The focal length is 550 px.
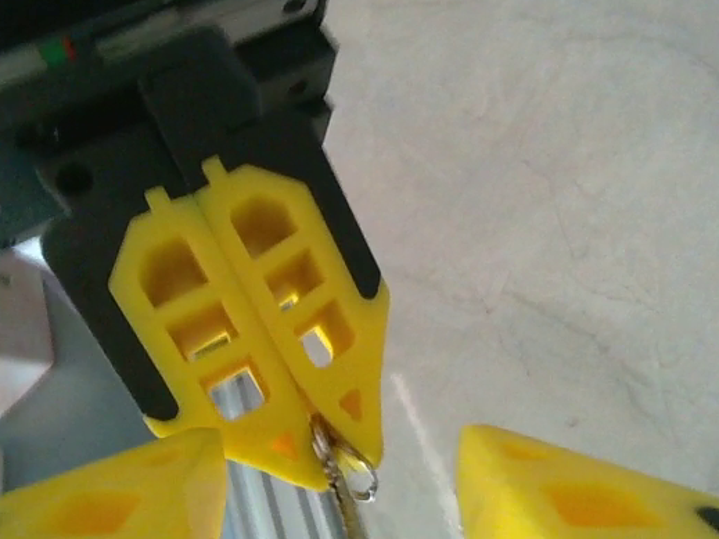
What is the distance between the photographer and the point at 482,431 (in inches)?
3.47

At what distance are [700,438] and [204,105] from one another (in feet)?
1.066

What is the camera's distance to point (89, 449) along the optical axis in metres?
0.578

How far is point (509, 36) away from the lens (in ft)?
1.447

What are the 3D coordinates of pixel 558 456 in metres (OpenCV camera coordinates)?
(0.028, 0.026, 0.079)

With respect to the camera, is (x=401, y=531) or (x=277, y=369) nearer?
(x=277, y=369)

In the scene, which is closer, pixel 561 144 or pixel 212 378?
pixel 212 378

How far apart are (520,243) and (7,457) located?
2.179ft

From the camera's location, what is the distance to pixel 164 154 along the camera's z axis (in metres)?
0.094

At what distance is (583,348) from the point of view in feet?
1.150

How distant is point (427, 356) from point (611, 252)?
0.470ft

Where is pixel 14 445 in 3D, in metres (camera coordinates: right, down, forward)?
(-0.429, 0.219, 0.657)

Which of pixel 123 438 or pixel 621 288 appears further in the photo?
pixel 123 438

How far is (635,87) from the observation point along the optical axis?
1.237ft

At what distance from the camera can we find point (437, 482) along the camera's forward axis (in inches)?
14.80

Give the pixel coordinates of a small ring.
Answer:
(360, 480)

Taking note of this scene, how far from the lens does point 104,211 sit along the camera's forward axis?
8.9cm

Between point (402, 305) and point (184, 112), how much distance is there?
0.344 metres
